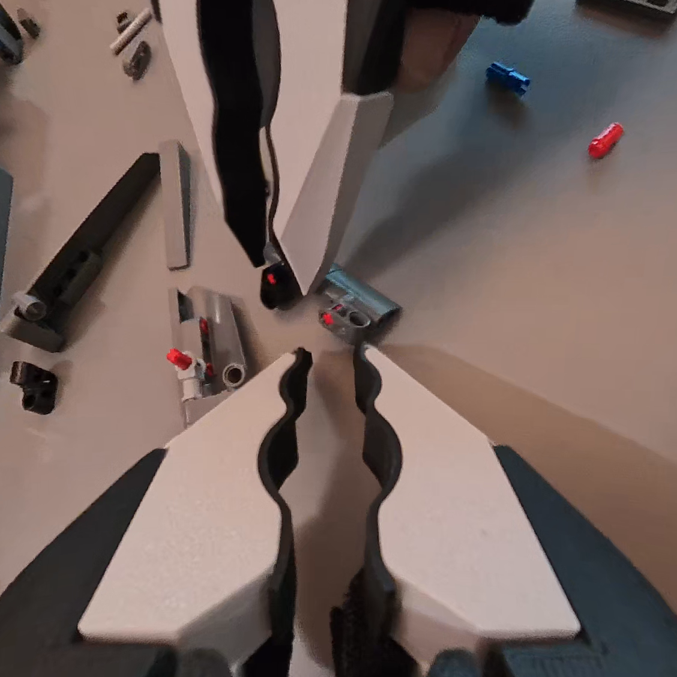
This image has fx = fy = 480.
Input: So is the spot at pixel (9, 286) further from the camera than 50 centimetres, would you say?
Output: No
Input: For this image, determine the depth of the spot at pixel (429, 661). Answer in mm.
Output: 65 millimetres
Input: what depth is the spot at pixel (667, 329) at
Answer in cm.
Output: 14.2 centimetres
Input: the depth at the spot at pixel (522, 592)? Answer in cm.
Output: 6.3 centimetres
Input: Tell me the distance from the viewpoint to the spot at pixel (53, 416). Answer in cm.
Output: 17.6 centimetres
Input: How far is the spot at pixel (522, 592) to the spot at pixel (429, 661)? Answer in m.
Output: 0.017 metres
